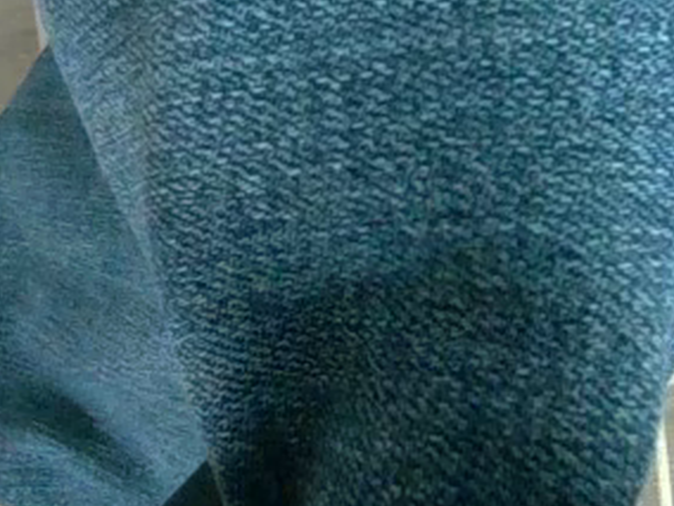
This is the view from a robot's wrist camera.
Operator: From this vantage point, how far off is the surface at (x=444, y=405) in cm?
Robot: 6.8 centimeters
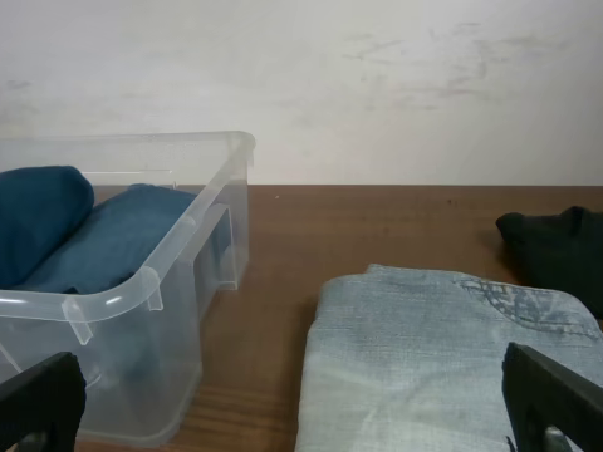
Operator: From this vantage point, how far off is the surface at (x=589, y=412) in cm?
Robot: 7.1 centimeters
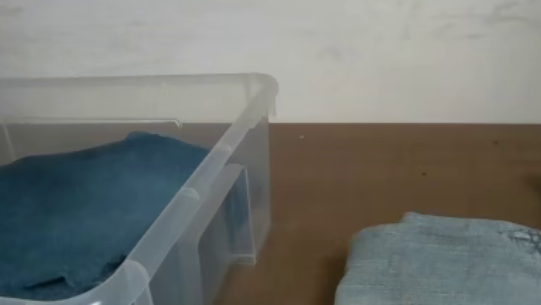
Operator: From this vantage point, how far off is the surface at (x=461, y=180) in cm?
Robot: 47.2 centimeters
